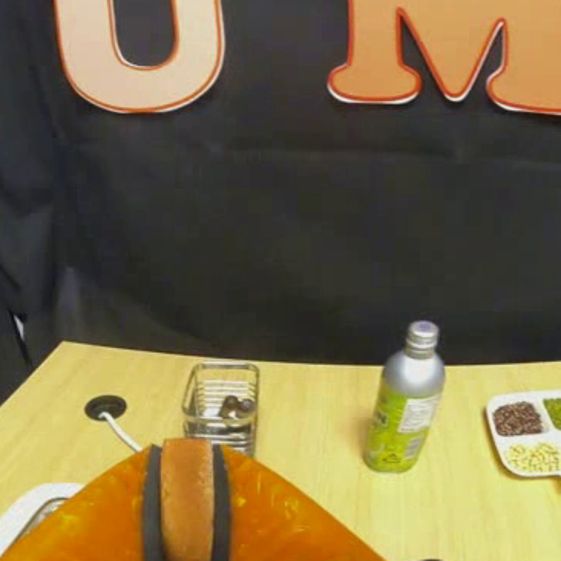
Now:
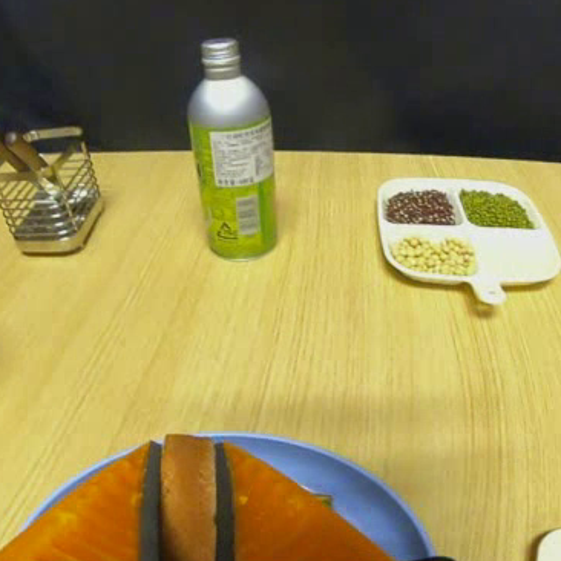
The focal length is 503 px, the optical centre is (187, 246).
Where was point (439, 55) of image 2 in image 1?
[523, 274]
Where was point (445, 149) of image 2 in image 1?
[519, 353]
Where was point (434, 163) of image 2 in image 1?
[517, 372]
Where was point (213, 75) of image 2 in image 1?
[414, 355]
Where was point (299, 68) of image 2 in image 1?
[407, 283]
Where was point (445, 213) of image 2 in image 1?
[536, 422]
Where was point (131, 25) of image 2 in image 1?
[254, 228]
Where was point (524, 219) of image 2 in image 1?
out of view
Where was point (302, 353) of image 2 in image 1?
[463, 548]
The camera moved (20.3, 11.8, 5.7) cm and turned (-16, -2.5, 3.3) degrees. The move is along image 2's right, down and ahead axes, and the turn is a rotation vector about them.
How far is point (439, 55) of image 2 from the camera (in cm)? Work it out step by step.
In image 1: (523, 274)
Lens distortion: too large to triangulate
Estimated depth: about 51.5 cm
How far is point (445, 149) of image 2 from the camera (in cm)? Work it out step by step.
In image 1: (519, 353)
Lens distortion: too large to triangulate
Estimated depth: about 58.8 cm
